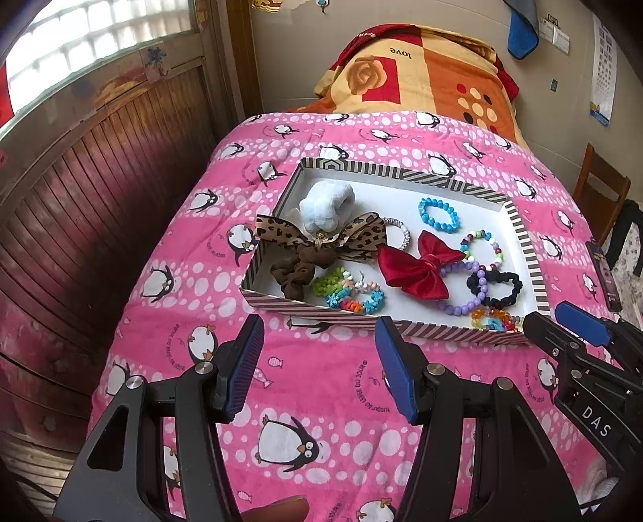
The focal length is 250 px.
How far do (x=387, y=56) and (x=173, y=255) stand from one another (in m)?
0.647

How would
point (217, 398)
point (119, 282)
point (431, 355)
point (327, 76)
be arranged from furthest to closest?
point (327, 76) > point (119, 282) > point (431, 355) > point (217, 398)

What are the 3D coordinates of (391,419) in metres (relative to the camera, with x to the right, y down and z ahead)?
(0.063, 0.135, 0.176)

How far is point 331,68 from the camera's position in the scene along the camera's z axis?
55.8 centimetres

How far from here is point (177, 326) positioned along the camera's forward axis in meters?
0.231

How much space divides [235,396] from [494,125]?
2.299 feet

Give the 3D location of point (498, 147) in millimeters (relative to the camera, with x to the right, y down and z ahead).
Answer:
(397, -255, 395)

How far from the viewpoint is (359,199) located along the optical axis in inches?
13.17

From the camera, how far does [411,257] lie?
250 millimetres

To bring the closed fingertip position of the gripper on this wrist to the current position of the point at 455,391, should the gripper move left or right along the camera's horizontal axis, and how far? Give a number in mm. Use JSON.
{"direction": "right", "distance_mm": 44}

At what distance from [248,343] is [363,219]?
0.182 m

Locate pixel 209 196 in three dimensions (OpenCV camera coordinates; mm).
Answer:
(-164, -101, 339)

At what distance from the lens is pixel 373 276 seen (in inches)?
10.29

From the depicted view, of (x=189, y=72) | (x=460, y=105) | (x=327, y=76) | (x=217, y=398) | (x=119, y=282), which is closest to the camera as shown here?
(x=217, y=398)

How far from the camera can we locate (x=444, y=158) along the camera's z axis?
37.9cm

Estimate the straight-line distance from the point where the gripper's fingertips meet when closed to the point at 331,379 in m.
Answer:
0.099

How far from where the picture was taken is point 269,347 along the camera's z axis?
22.4cm

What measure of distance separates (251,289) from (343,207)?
14.3 cm

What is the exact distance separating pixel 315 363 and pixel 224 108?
0.713m

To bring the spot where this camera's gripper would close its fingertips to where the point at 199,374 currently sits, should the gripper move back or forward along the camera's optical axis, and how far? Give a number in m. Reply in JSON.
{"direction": "back", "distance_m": 0.059}

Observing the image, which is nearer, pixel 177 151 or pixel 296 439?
pixel 296 439

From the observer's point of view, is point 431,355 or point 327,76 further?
point 327,76

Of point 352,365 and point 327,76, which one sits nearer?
point 352,365

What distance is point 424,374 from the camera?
0.240 ft

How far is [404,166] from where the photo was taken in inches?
14.87

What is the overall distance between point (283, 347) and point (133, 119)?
0.464m

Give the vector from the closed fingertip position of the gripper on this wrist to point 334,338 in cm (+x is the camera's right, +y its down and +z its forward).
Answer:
(1.5, 3.6, 9.4)
